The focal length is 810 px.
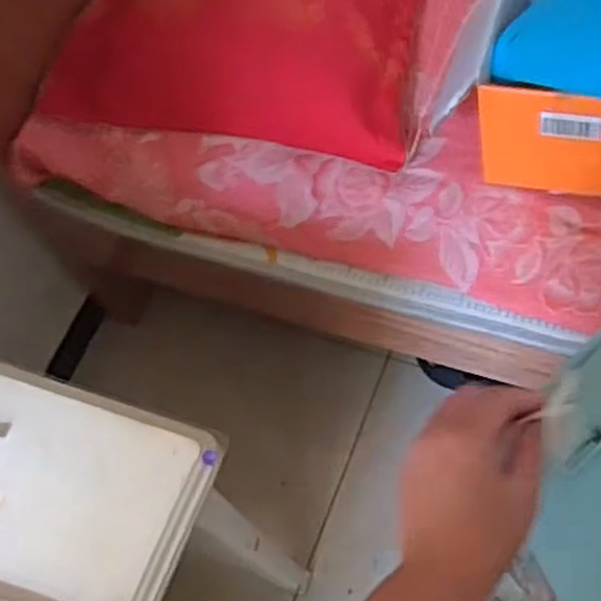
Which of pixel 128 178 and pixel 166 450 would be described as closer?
pixel 166 450

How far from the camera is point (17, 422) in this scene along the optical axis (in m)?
0.65

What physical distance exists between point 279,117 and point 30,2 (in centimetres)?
37.4

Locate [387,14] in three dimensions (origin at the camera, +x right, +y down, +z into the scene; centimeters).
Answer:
(11.9, -38.2, 107.9)

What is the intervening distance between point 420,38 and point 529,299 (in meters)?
0.45

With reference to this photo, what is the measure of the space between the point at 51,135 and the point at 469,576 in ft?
2.95

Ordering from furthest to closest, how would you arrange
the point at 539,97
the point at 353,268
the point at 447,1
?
1. the point at 447,1
2. the point at 353,268
3. the point at 539,97

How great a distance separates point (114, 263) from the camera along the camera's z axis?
147.4 centimetres

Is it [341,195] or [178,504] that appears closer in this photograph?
[178,504]

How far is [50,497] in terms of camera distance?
62.3cm

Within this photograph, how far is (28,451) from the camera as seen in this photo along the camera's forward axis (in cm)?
64.1

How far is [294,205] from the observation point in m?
1.09

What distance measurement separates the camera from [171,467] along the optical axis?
2.000ft

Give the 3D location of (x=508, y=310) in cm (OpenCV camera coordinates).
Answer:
(26.6, 1.3, 100.0)

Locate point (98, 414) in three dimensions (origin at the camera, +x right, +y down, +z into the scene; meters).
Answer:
(-0.151, 0.087, 0.642)

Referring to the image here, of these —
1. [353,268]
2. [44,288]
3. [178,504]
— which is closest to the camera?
[178,504]

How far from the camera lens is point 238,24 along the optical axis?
1102mm

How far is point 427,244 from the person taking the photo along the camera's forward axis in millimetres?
1031

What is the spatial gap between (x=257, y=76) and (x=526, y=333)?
49.5 centimetres

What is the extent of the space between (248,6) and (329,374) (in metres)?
0.63

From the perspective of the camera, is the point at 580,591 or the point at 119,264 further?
the point at 119,264

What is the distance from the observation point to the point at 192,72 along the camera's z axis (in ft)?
3.67

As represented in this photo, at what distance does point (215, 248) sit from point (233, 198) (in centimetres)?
8.3
